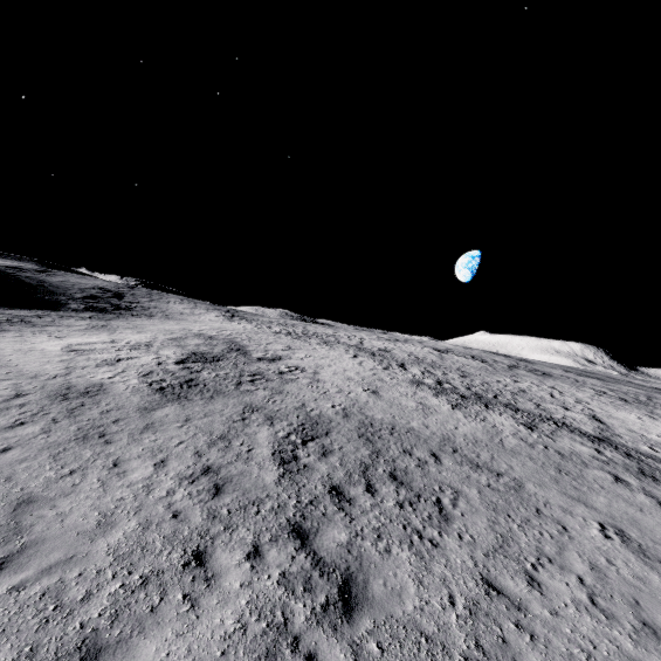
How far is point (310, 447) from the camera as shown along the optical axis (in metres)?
12.7

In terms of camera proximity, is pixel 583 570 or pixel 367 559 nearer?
pixel 367 559

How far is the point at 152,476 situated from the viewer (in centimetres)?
944

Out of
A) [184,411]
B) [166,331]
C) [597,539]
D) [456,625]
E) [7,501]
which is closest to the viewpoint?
[456,625]

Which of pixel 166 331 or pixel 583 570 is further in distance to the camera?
pixel 166 331

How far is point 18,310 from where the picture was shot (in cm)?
3286

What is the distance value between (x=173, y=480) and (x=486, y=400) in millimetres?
20027

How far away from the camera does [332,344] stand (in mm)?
42499

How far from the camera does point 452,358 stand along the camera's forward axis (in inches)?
1848

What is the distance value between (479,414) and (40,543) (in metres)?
18.8

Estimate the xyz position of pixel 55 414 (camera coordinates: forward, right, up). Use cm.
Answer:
(1188, -882, -272)

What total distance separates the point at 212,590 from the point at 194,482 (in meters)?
3.37

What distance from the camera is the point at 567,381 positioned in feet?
138

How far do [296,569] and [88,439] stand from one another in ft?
24.0

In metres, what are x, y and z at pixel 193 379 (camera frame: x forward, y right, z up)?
(18.30, -6.73, -2.44)

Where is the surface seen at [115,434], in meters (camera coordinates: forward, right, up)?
(11.25, -6.51, -3.16)

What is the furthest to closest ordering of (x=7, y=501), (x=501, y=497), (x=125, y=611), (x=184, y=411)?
(x=184, y=411) > (x=501, y=497) > (x=7, y=501) > (x=125, y=611)

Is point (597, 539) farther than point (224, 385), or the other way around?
point (224, 385)

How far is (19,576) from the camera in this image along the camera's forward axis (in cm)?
607

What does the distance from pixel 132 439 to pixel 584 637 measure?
452 inches

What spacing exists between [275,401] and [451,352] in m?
43.7

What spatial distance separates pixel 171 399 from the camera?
15.0m

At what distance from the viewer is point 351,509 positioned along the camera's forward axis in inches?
375
